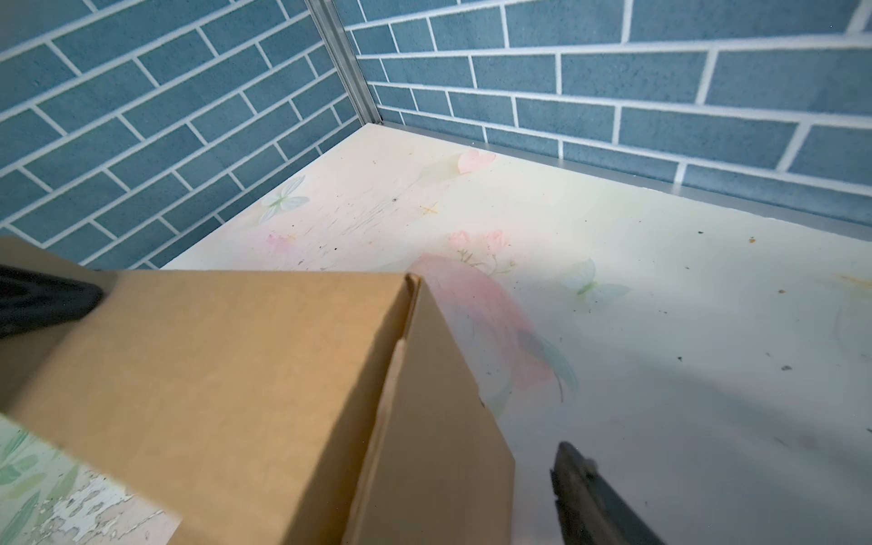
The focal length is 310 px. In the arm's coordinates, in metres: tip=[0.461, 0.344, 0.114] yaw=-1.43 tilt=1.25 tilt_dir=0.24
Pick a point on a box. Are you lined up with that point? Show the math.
Box: at (277, 400)
Spot straight below the gripper: (493, 518)
Offset right in the image ≈ -0.019 m
Offset up in the image ≈ -0.004 m
Image right, in the arm's axes = (cos(yaw), sin(yaw)) = (cos(-1.43), sin(-1.43)) = (0.140, -0.990)
Image up, in the arm's axes = (-sin(yaw), cos(yaw)) = (0.990, 0.140)
Move = offset right × image right + offset up × image up = -0.019 × (0.140, -0.990) + (-0.004) × (0.990, 0.140) = (-0.007, 0.018) m
Target = tip + move = (0.461, 0.344) + (-0.007, 0.018) = (0.454, 0.362) m
Distance to move = √((-0.007)² + 0.018²) = 0.019 m
Lined up (within 0.02 m)? 0.019 < 0.02, so yes
